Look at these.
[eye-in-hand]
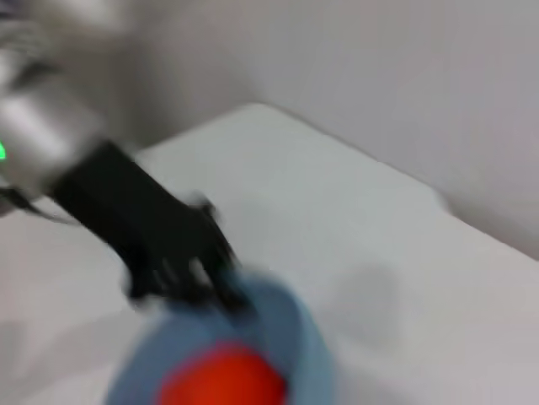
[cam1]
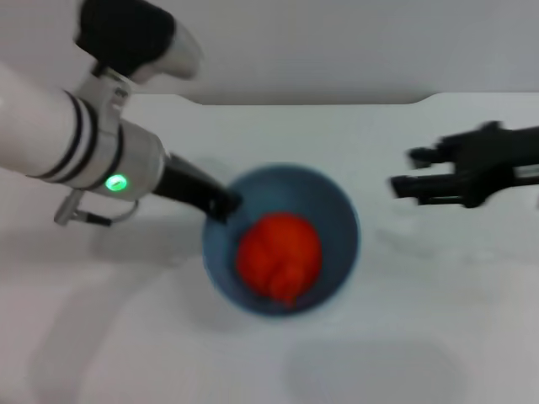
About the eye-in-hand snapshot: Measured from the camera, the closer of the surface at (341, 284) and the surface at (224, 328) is the surface at (224, 328).
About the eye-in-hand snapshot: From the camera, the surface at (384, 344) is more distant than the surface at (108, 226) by 11.0 centimetres.
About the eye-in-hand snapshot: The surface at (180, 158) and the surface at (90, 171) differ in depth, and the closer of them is the surface at (90, 171).
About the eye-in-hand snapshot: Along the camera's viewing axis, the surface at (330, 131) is 69.2 centimetres out.
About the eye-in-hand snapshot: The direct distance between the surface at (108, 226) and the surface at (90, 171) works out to 3.4 centimetres.
